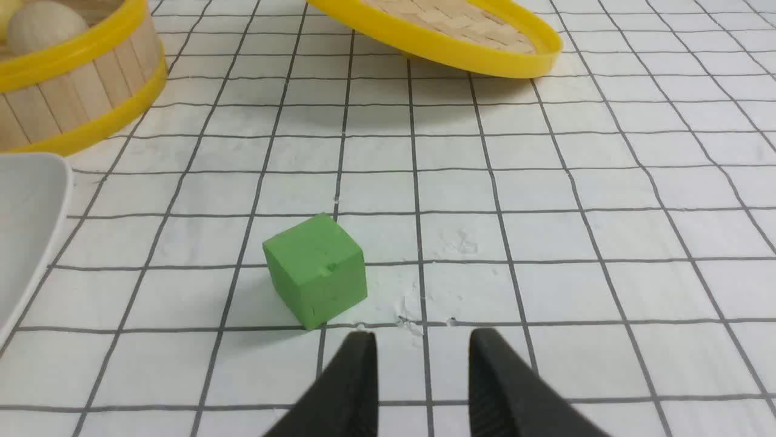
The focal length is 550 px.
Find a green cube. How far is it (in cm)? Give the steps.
Position in the image: (313, 254)
Opposite edges: (295, 226), (341, 311)
Span in the image = sqrt((341 - 295)^2 + (311 - 226)^2) = 97 px
Real span: about 4.7 cm
Distance from the camera = focal length * real span / span in the image = 550 * 4.7 / 97 = 26.6 cm
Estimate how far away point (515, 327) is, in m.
0.265
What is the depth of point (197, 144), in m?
0.374
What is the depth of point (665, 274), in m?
0.289
